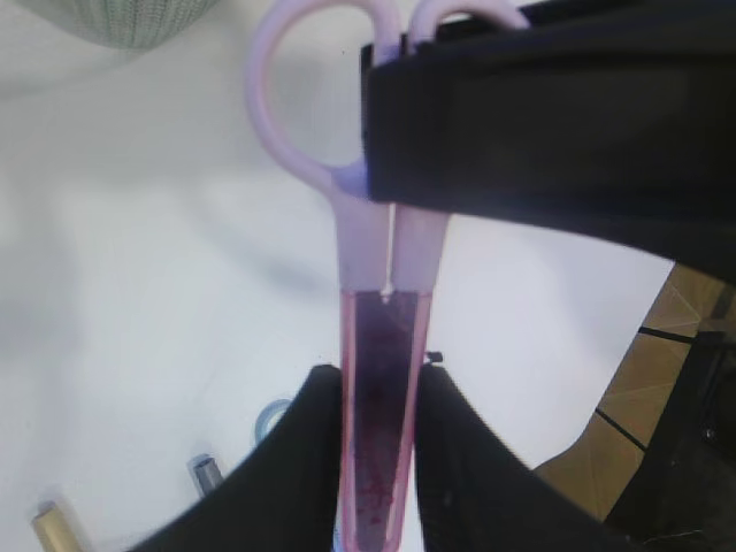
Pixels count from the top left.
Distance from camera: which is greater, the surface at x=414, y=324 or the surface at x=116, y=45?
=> the surface at x=116, y=45
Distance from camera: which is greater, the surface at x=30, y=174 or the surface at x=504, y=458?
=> the surface at x=30, y=174
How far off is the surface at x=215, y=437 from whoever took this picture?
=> 31.5 cm
